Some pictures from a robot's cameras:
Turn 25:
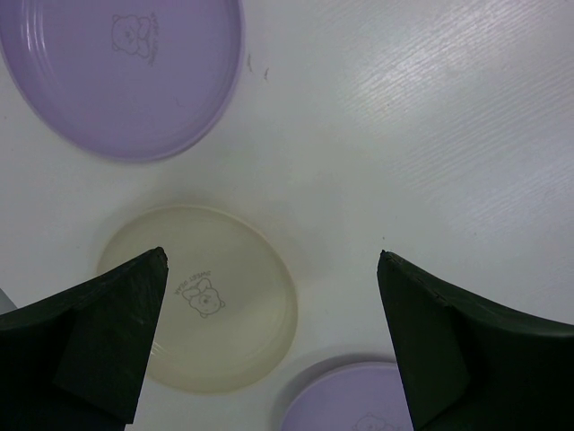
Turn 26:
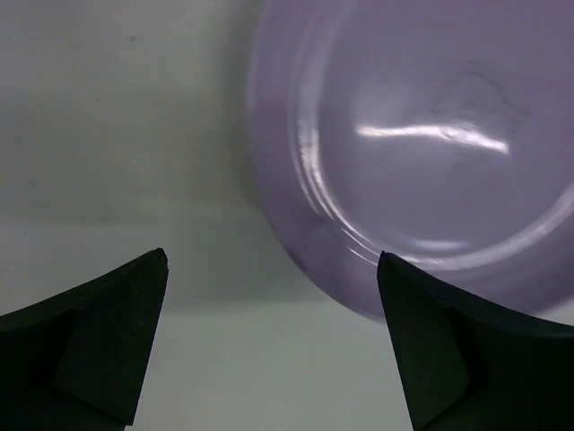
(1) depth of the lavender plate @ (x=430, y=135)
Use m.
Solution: 0.163
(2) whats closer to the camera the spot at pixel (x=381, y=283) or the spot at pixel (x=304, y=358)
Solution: spot at pixel (x=381, y=283)
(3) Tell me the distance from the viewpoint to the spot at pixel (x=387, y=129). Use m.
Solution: 0.160
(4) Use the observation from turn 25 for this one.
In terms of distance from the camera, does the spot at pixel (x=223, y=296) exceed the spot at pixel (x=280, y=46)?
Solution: Yes
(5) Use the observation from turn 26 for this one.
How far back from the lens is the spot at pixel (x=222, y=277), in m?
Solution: 0.184
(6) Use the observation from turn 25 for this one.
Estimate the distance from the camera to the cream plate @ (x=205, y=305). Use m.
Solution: 0.347
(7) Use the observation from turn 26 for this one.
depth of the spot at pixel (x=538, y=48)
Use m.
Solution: 0.154
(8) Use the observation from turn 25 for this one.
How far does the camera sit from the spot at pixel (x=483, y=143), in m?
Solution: 0.288
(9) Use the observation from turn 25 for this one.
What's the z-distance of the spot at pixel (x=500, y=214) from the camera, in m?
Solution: 0.302
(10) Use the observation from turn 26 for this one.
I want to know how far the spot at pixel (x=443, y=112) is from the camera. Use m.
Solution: 0.160
